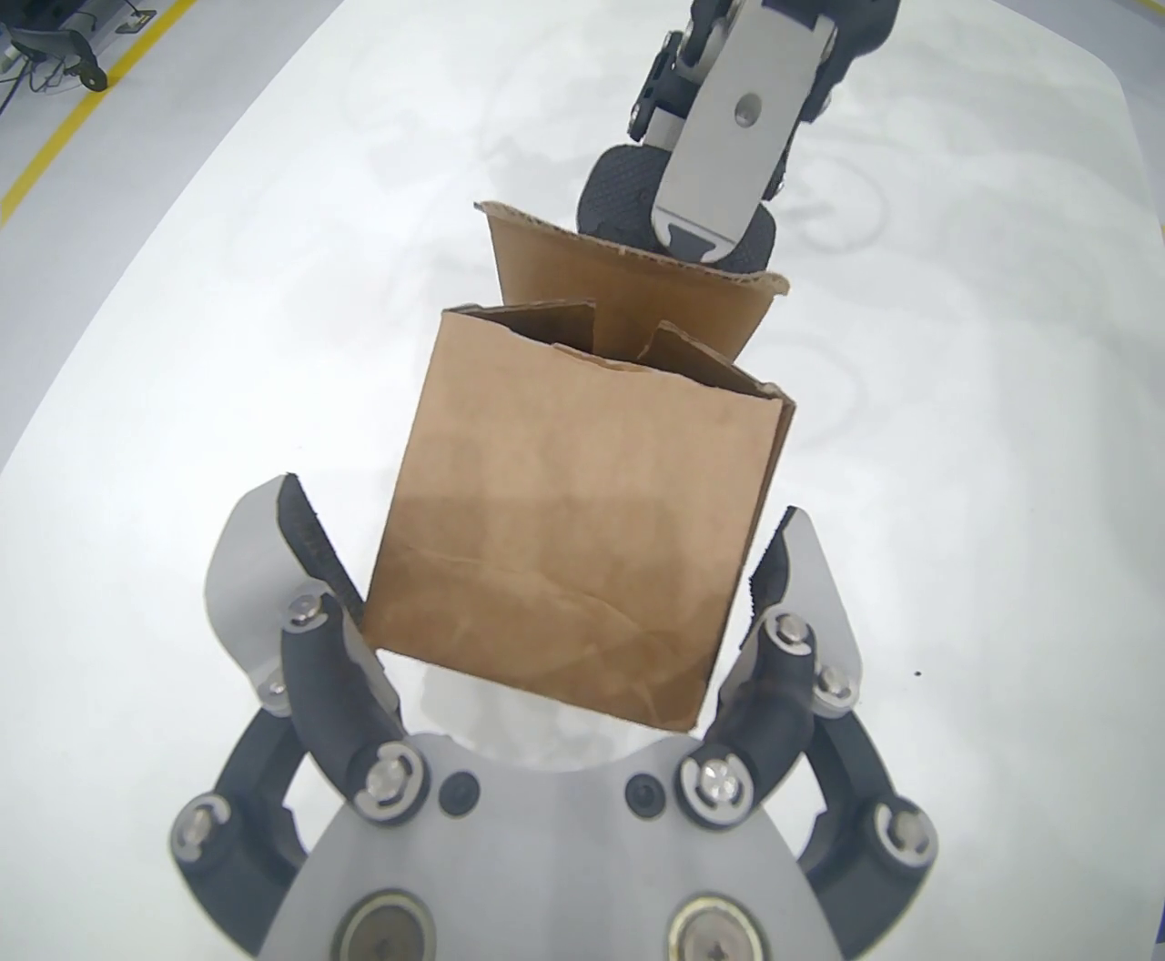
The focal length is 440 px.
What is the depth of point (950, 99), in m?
0.260
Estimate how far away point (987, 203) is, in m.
0.238
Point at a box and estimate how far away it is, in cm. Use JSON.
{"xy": [580, 495], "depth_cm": 9.7}
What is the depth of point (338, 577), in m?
0.096
